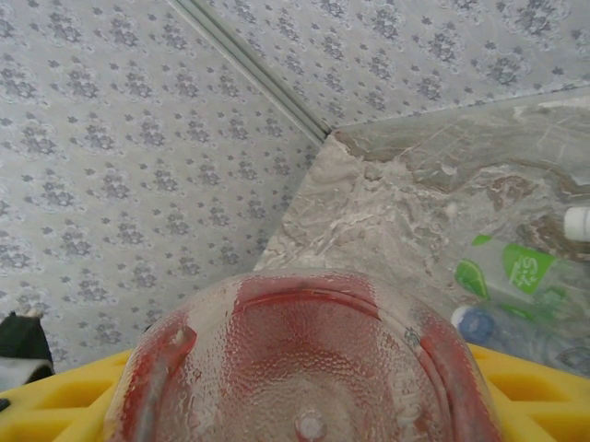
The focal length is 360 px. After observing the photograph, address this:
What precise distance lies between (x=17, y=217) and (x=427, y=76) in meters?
0.67

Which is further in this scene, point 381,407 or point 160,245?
point 160,245

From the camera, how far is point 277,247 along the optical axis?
27.70 inches

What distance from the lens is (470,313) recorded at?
1.118ft

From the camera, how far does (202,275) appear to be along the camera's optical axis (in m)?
0.73

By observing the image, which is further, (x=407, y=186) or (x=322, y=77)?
(x=322, y=77)

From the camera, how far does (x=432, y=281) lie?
0.43 m

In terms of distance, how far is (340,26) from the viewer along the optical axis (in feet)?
1.81

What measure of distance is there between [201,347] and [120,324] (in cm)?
68.1

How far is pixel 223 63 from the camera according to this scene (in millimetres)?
714

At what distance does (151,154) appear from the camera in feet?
2.15

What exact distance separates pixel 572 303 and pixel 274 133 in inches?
24.50

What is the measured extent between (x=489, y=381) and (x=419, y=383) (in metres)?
0.02

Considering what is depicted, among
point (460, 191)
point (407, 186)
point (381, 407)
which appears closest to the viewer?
point (381, 407)

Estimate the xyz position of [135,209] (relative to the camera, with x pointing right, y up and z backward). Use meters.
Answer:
(-0.291, 0.022, -0.648)

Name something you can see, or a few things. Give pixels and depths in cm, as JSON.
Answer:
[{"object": "green-labelled bottle", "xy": [516, 272], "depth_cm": 30.9}]

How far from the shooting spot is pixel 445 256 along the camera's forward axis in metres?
0.43

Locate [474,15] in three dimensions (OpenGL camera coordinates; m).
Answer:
(0.215, 0.250, -0.431)
